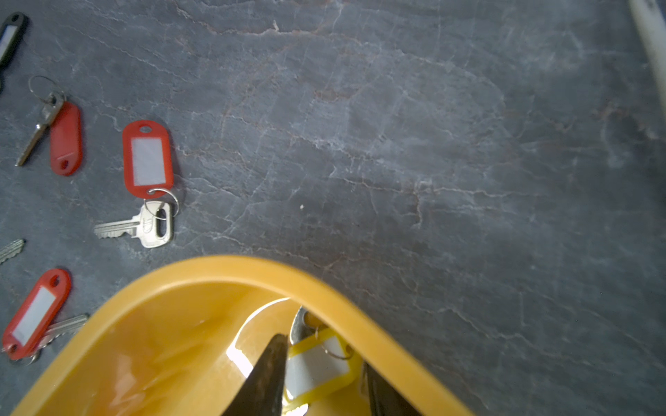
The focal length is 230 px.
**Question:** If this photo were rotated 180 degrees, which side would the red-tagged key seen at <146, 150> be on, right or left?
**Answer:** right

**Question:** Suppose you stand behind the camera facing the same way. Which shoulder, right or left, is the red-tagged key seen at <146, 150> closer to?
**Answer:** left

